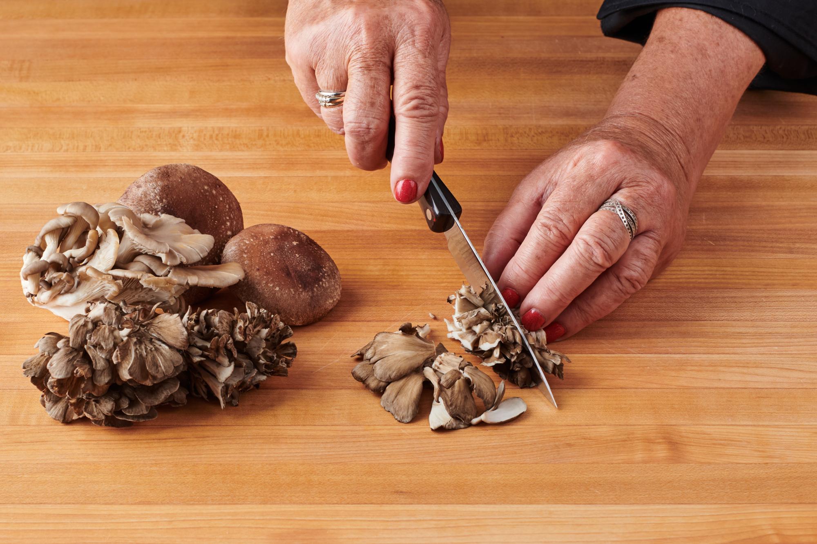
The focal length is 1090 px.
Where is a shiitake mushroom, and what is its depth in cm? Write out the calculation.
Location: (189, 206)
Endpoints: (150, 170), (225, 241)
Size in the image = sqrt((225 - 150)**2 + (241 - 170)**2) = 103 px
Physical size ~ 4.8 cm
Depth = focal length * physical size / size in the image = 1090 * 4.8 / 103 = 50.8 cm
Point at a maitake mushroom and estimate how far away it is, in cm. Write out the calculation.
Location: (152, 359)
Endpoints: (25, 374), (292, 344)
Size in the image = sqrt((292 - 25)**2 + (374 - 344)**2) = 269 px
Physical size ~ 10.7 cm
Depth = focal length * physical size / size in the image = 1090 * 10.7 / 269 = 43.4 cm
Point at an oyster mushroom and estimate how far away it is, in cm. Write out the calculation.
Location: (115, 259)
Endpoints: (23, 261), (236, 264)
Size in the image = sqrt((236 - 23)**2 + (264 - 261)**2) = 213 px
Physical size ~ 9.0 cm
Depth = focal length * physical size / size in the image = 1090 * 9.0 / 213 = 46.1 cm
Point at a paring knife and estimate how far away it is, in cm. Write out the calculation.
Location: (469, 257)
Endpoints: (428, 183), (557, 406)
Size in the image = sqrt((557 - 428)**2 + (406 - 183)**2) = 258 px
Physical size ~ 11.8 cm
Depth = focal length * physical size / size in the image = 1090 * 11.8 / 258 = 49.9 cm
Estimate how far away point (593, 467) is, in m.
0.445
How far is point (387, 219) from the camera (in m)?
0.573
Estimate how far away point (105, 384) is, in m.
0.429
